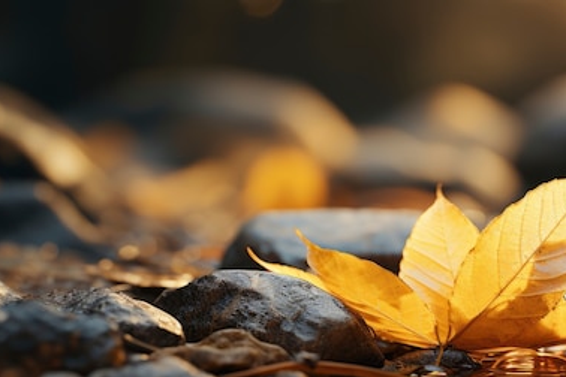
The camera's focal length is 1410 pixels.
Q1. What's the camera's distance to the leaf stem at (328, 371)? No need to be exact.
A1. 11 in

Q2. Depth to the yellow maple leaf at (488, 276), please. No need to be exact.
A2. 12 in

